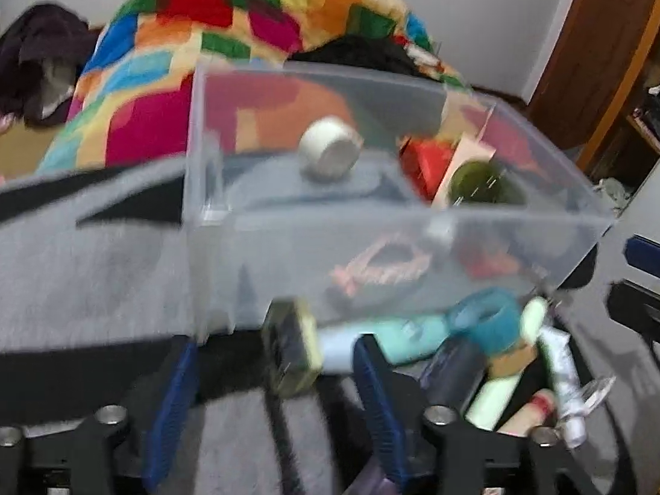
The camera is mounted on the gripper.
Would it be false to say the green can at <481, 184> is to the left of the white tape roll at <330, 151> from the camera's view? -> yes
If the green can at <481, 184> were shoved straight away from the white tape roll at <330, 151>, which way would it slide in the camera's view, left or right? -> right
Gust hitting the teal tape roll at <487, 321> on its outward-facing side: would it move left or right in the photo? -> left
